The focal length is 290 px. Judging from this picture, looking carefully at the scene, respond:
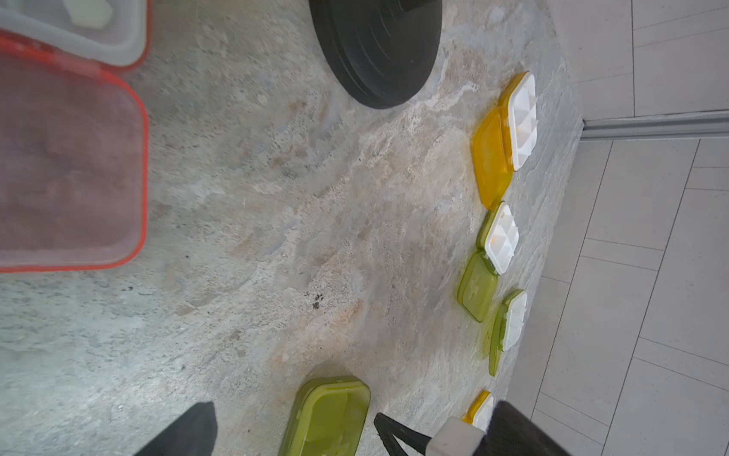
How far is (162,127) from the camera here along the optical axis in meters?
0.125

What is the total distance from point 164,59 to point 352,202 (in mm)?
126

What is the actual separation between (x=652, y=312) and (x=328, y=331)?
0.624 metres

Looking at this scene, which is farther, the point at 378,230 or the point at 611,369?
the point at 611,369

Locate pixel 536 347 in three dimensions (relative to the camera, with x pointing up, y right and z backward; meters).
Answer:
(-0.245, 0.372, -0.628)

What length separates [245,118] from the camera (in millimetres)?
150

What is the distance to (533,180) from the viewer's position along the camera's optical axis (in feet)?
1.528

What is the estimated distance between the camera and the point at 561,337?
0.604 m

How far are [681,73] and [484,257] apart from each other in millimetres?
405

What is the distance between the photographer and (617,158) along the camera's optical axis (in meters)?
0.599

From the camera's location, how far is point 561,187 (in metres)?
0.580

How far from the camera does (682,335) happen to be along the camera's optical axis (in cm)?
49.7

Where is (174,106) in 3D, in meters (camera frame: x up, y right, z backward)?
(0.050, -0.084, -0.127)

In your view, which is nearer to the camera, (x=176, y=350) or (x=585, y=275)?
(x=176, y=350)

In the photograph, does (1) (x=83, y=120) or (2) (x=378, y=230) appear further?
(2) (x=378, y=230)

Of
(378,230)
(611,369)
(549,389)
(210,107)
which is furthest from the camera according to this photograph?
(549,389)

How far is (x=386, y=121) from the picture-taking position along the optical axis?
220 mm

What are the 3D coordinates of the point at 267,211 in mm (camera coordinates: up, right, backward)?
(8, -57, -165)

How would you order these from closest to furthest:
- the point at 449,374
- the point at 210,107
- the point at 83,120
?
the point at 83,120 < the point at 210,107 < the point at 449,374

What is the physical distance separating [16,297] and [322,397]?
0.175m

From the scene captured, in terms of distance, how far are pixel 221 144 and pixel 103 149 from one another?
0.150 feet

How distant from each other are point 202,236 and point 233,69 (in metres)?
0.079

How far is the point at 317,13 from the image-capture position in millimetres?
164
